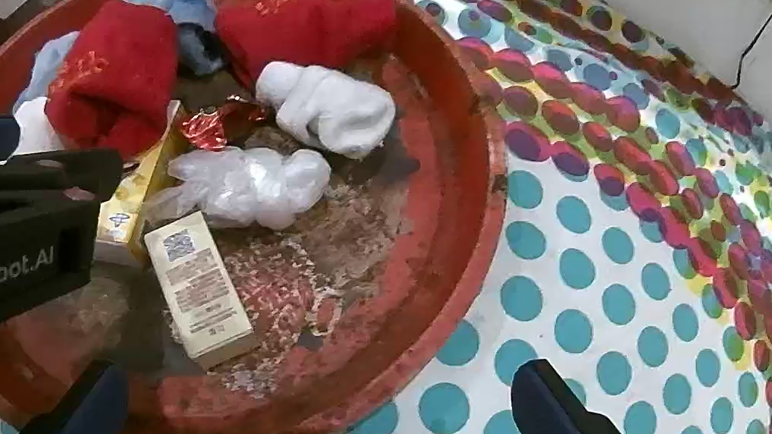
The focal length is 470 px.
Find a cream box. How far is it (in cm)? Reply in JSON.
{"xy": [202, 290], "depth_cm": 19.0}
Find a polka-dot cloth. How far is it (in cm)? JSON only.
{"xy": [588, 290], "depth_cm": 22.7}
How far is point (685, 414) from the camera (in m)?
0.192
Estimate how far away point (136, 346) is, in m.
0.206
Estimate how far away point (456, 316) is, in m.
0.179
